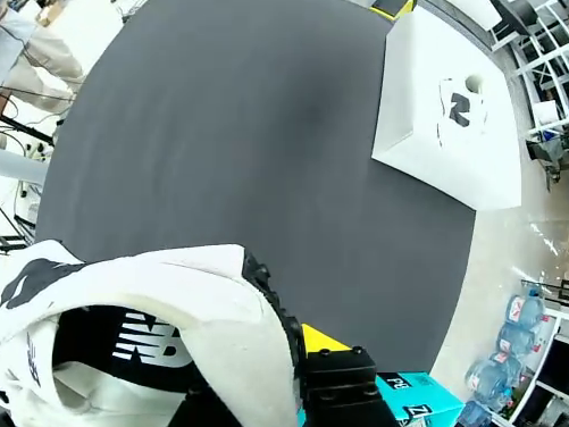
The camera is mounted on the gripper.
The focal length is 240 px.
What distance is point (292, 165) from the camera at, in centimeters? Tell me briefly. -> It's 39.0 cm away.
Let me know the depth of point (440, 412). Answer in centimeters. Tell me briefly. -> 22.9 cm.
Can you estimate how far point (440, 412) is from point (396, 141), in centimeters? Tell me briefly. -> Around 45.9 cm, point to point.
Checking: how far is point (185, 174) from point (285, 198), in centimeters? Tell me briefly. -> Estimated: 17.0 cm.
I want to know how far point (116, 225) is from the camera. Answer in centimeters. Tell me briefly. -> About 34.7 cm.
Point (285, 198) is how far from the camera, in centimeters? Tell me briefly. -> Its depth is about 38.4 cm.
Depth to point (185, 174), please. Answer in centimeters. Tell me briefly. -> Approximately 36.8 cm.
